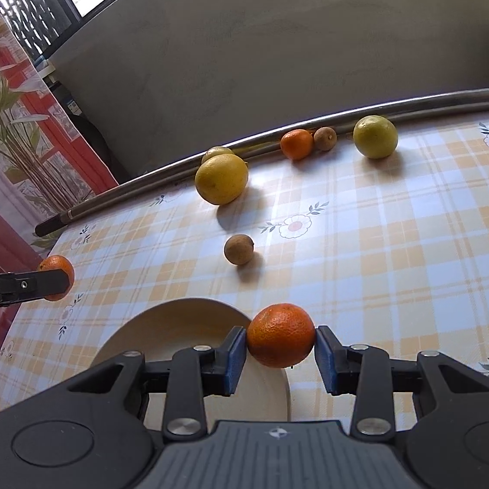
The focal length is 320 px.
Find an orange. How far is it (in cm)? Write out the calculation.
Pixel: (281, 332)
Endpoints: (280, 304), (280, 367)
Size in the image = 367 - 304 = 63 px
Real size: about 2.8 cm
Distance from the camera = focal length * real size / size in the image = 320 * 2.8 / 63 = 14.2 cm
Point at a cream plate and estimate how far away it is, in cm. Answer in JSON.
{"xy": [171, 326], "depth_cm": 25.6}
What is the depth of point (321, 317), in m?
0.227
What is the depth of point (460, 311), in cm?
18.5
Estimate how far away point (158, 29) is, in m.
1.081
